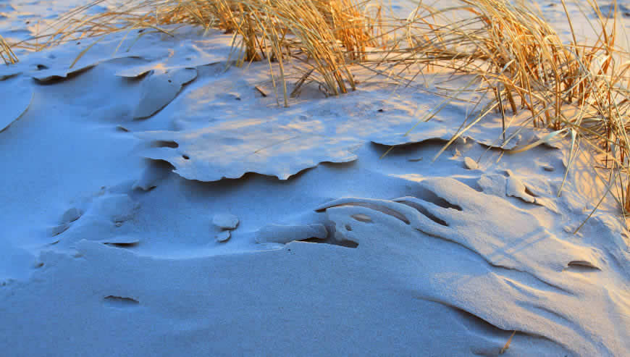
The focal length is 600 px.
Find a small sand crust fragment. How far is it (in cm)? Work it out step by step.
Pixel: (290, 233)
Endpoints: (256, 235), (327, 231)
Size in the image = √((327 - 256)² + (235 - 231)²) = 71 px
Real size ≈ 13.0 cm
Distance from the camera = focal length · real size / size in the image = 600 · 13.0 / 71 = 109.9 cm
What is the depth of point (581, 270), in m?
1.101
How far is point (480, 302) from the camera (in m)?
0.996
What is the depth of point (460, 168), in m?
1.304
